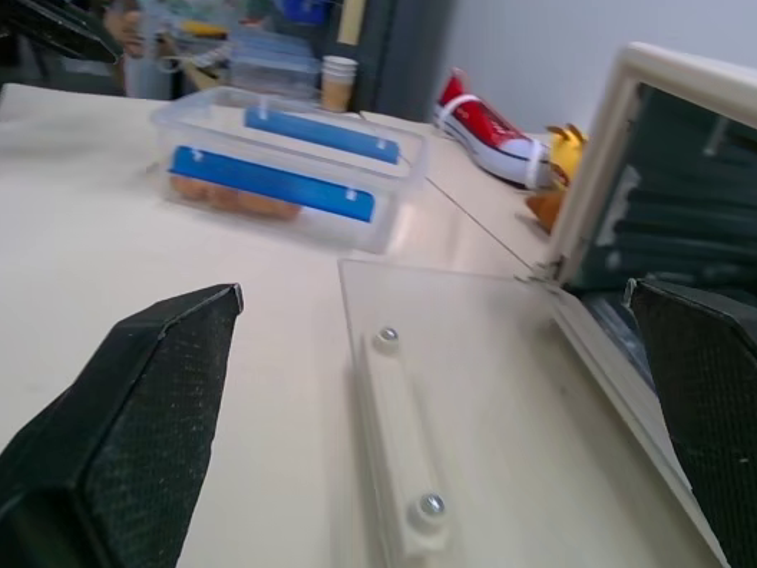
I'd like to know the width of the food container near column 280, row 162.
18.1 centimeters

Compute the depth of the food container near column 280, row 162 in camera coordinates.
41.2 centimeters

